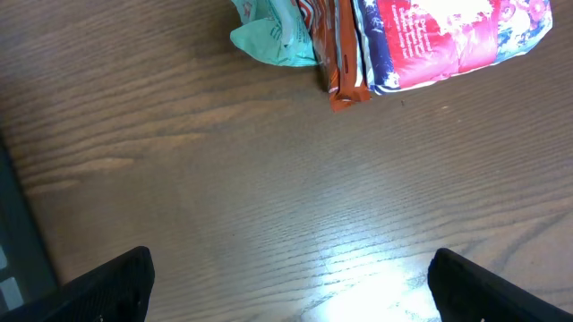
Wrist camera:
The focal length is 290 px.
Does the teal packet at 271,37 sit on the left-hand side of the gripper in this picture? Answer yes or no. yes
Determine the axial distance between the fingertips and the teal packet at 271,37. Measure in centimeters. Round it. 17cm
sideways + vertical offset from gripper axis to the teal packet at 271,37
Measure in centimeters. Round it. left 1cm and up 6cm
